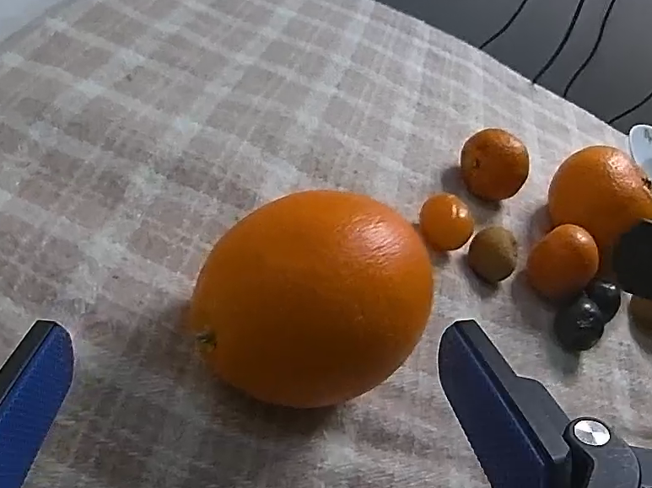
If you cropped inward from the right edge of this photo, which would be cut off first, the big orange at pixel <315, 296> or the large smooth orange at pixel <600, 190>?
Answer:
the large smooth orange
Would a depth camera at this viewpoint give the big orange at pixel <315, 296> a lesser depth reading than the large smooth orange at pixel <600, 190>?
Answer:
yes
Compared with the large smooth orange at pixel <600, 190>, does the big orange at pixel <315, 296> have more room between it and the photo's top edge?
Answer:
yes
